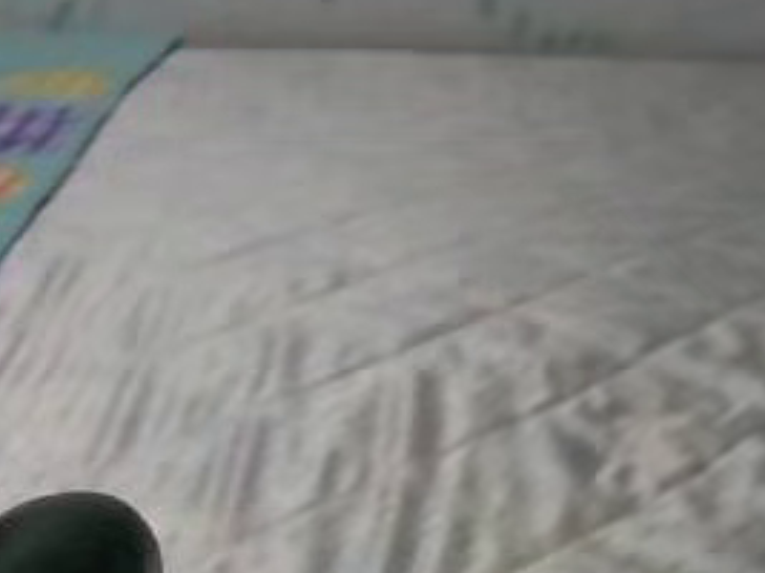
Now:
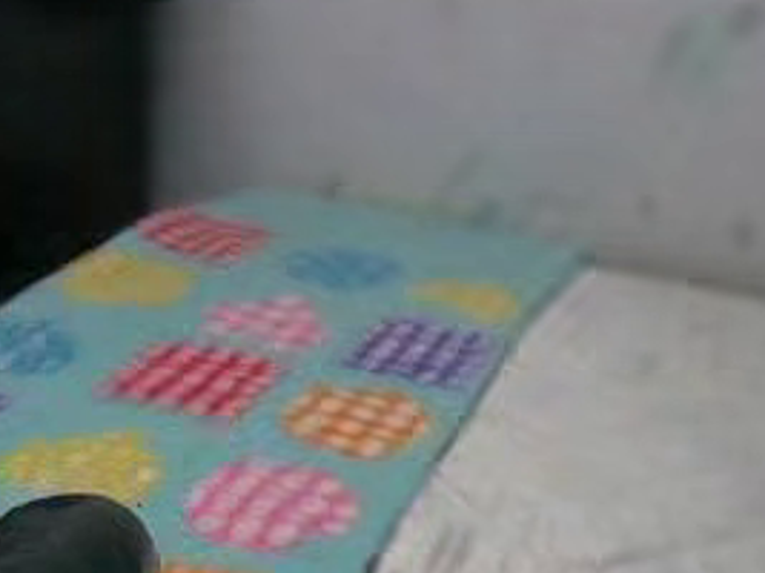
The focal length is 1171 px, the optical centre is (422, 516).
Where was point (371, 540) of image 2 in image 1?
out of view
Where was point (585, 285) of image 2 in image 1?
[179, 62]
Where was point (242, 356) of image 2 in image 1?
out of view
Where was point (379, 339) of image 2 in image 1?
out of view
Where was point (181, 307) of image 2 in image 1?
out of view
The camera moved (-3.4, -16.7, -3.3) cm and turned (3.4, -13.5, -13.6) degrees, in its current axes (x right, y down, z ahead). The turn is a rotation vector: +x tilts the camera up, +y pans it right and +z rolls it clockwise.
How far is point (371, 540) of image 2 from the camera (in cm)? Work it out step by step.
Match in image 1: out of view, so can't triangulate
Estimated depth ≈ 83.1 cm
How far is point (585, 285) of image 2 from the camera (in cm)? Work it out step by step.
Match in image 1: (179, 62)
Lens distortion: small
With the camera's turn undone = (179, 62) rotated by (-3.4, 13.5, 13.6) degrees = (559, 133)
Disparity in y = 133 − 285 = -152 px
Pixels from centre = 133 − 516 = -383 px
Depth = (focal length × move down − pixels from centre × move ahead) / disparity = (1171 × (-16.7) − (-383) × (-3.3)) / (-152) = (-19555.7 − 1263.9) / (-152) = -20819.6 / (-152) = 137.0 cm
